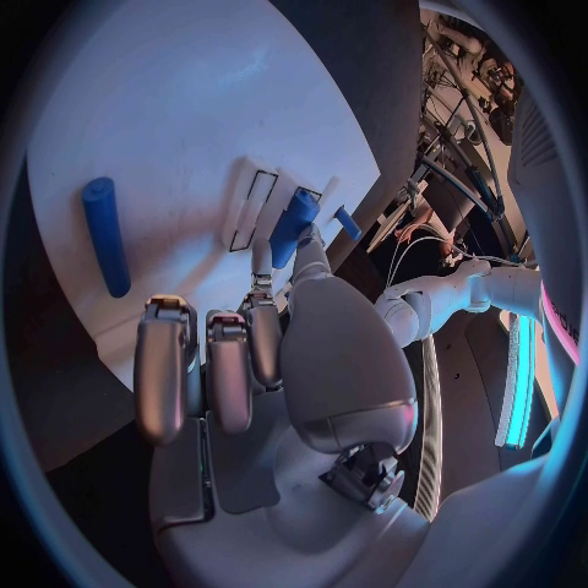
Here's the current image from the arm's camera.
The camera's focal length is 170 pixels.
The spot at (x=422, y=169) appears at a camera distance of 81.5 cm.
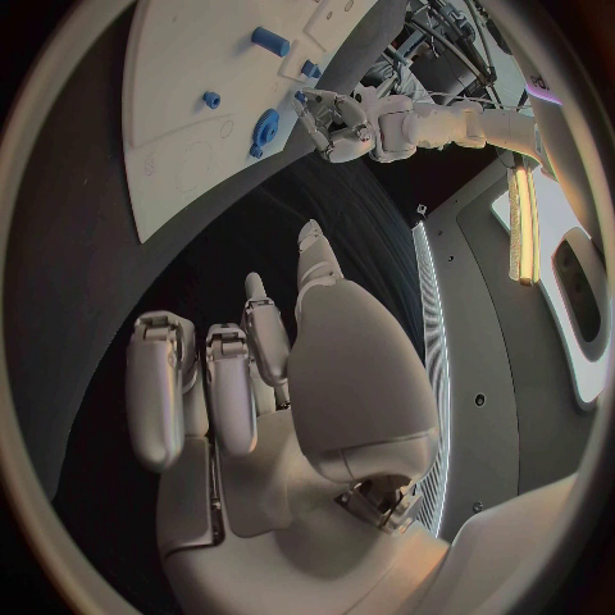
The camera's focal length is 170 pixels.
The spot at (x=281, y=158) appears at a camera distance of 42.7 cm.
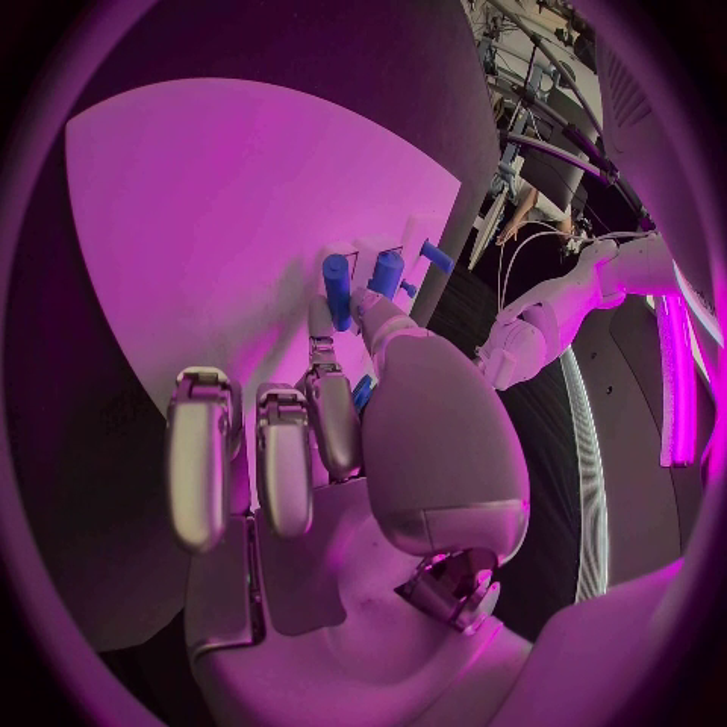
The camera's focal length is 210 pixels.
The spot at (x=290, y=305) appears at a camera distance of 11.9 cm.
